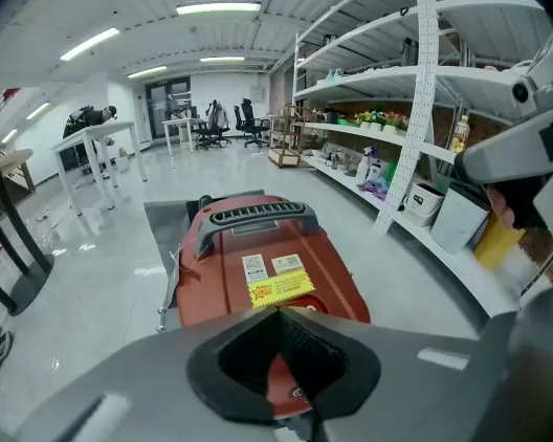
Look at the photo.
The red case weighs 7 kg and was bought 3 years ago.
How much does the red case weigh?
7 kg

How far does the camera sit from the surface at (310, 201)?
About 129.1 cm

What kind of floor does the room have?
The room has a shiny, light grey floor.

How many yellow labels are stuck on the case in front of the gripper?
One yellow label

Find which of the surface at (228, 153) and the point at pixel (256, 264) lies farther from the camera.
The surface at (228, 153)

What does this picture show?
A red case with a grey handle sits in front of a gripper in a bright room with white shelves, tables and office chairs.

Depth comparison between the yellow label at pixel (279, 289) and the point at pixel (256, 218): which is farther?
The point at pixel (256, 218)

